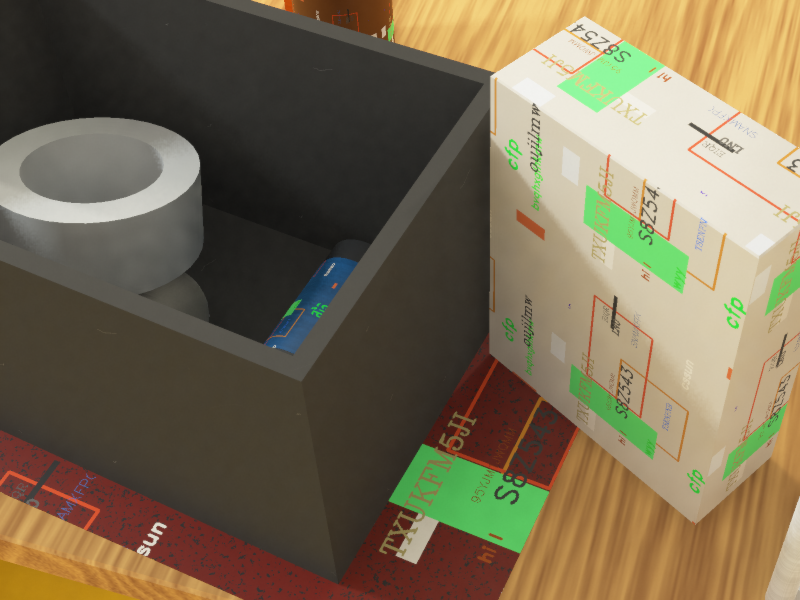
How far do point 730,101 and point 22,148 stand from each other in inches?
17.67

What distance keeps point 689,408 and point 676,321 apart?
0.05 m

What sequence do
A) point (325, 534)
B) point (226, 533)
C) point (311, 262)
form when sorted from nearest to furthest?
point (325, 534)
point (226, 533)
point (311, 262)

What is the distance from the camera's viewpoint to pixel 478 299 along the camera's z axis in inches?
27.79

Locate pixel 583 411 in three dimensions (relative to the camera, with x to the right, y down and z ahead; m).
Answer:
(0.096, 0.058, 0.687)

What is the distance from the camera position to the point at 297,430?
1.811ft

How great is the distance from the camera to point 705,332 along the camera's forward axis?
0.56 m

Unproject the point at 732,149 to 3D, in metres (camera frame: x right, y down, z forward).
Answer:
(0.138, -0.062, 0.544)

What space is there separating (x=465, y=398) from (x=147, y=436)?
180 mm

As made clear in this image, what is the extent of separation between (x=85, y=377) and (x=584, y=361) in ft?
0.80

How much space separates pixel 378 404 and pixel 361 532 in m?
0.08

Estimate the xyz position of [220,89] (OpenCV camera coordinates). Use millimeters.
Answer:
(-100, -117, 728)

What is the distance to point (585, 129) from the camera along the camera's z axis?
556mm

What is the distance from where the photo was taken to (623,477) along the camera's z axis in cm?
68.2

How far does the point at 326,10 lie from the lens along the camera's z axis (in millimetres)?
832

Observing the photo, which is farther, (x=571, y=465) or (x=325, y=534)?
(x=571, y=465)

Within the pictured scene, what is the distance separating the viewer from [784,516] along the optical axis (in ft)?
2.17

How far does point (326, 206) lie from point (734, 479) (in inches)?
10.79

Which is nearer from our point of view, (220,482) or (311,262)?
(220,482)

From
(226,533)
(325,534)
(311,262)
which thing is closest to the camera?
(325,534)

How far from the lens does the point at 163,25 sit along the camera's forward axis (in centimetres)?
71.2

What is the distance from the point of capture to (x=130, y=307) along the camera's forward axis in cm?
54.9

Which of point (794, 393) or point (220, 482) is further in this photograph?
point (794, 393)
